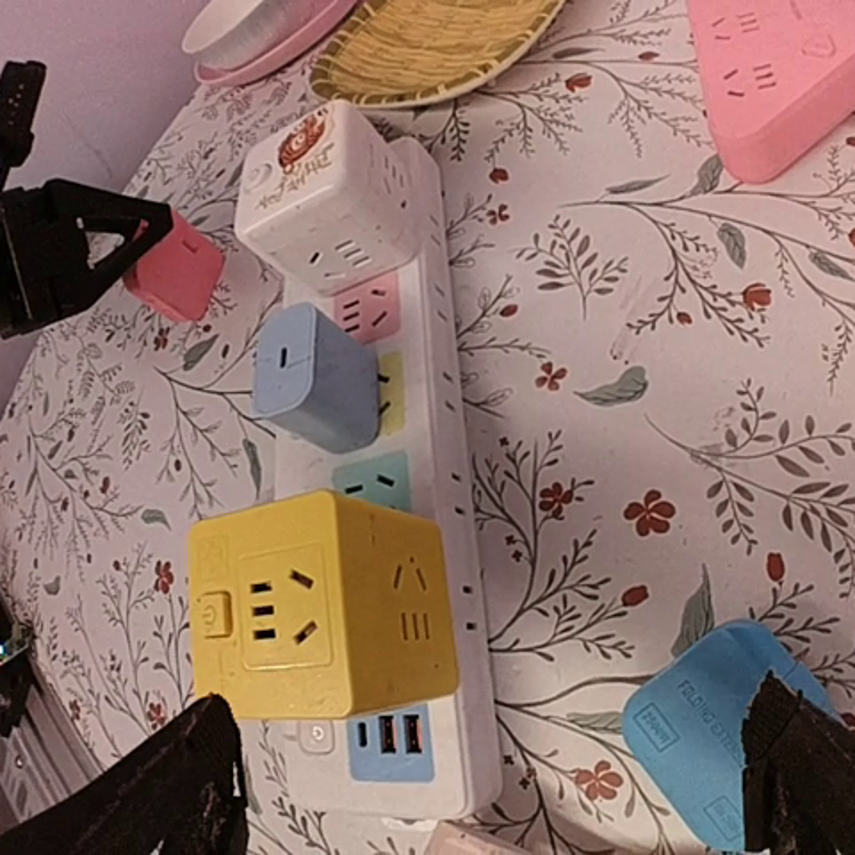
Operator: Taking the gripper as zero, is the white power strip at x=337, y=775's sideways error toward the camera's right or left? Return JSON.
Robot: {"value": "left"}
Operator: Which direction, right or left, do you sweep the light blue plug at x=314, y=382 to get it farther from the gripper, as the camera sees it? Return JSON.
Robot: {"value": "left"}
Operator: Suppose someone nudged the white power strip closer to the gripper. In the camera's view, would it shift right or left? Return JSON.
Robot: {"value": "right"}
